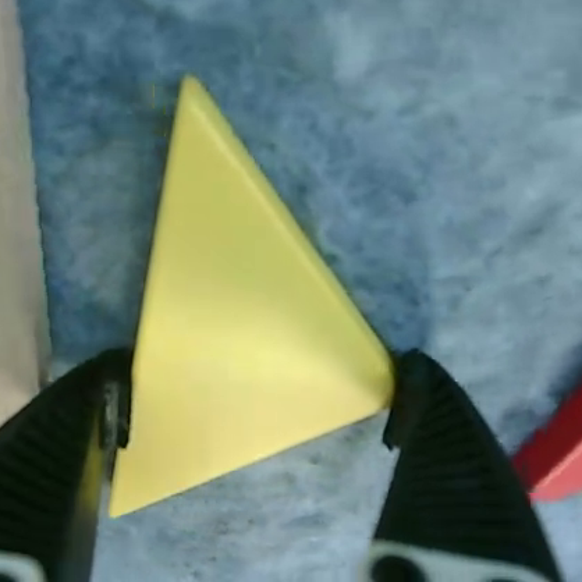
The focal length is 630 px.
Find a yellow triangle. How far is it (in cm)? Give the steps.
Pixel: (261, 359)
Edge pixels: (145, 295), (375, 334)
Size in pixels = sqrt((375 - 145)^2 + (334 - 295)^2) = 233 px
Real size ≈ 3.9 cm
Distance from the camera = focal length * real size / size in pixels = 630 * 3.9 / 233 = 10.5 cm
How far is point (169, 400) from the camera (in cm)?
11.2
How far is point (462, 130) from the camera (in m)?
0.092
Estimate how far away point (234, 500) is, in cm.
14.3
